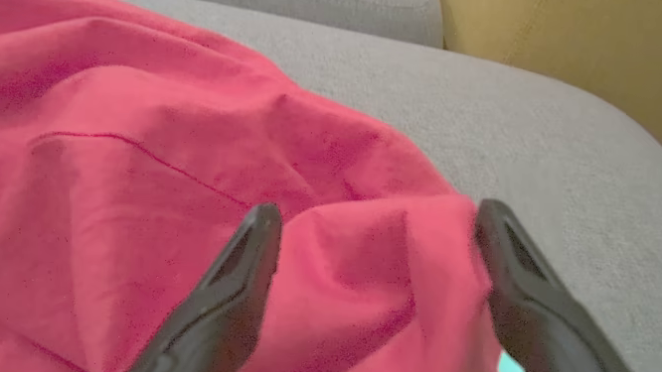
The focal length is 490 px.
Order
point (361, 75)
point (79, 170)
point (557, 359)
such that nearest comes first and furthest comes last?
point (557, 359), point (79, 170), point (361, 75)

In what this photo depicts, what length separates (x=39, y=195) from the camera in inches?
5.40

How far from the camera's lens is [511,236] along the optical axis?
10.0cm

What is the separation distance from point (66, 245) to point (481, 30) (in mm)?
504

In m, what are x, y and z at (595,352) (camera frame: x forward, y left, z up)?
(0.069, -0.039, -0.025)

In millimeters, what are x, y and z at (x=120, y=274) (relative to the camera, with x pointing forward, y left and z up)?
(131, 54, -23)

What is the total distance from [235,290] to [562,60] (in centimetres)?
50.7

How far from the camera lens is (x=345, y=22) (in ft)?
1.567

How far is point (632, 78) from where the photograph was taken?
0.509m

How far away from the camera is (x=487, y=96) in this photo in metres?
0.335

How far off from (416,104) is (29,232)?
0.218 metres

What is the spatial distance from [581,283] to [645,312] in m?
0.035

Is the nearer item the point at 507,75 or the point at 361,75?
the point at 361,75

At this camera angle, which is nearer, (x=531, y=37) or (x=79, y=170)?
(x=79, y=170)

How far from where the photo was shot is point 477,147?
281 millimetres

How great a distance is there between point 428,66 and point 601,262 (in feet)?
0.588

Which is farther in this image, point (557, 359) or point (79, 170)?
point (79, 170)

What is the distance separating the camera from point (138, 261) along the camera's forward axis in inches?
5.29

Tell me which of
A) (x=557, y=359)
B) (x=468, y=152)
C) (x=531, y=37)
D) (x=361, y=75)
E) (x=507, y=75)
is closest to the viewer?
(x=557, y=359)

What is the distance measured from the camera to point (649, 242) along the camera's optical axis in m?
0.263

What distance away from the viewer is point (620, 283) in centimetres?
23.2

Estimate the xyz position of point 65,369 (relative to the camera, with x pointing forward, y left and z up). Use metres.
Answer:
(0.140, 0.072, -0.050)

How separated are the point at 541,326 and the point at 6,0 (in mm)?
213
